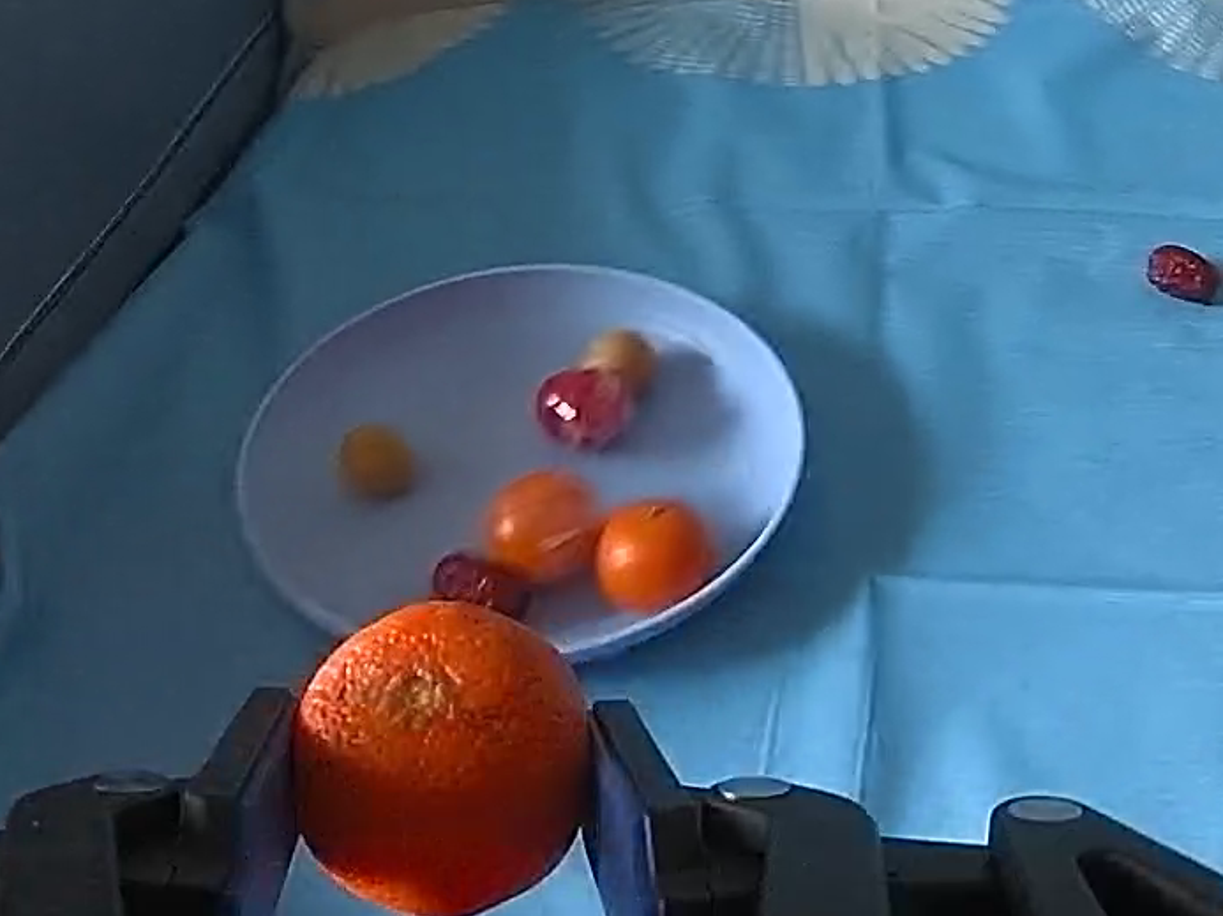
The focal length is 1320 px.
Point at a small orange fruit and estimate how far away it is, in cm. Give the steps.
Location: (540, 521)
Edges: (529, 581), (552, 470)
Span in pixels = √((552 - 529)² + (581 - 470)²) = 113 px
Real span ≈ 3.7 cm
Depth = focal length × real span / span in pixels = 1320 × 3.7 / 113 = 43.2 cm
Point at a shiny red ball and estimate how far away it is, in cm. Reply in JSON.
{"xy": [579, 403], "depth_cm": 46.6}
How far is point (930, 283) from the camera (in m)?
0.522
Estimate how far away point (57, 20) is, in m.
0.589
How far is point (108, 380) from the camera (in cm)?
55.1
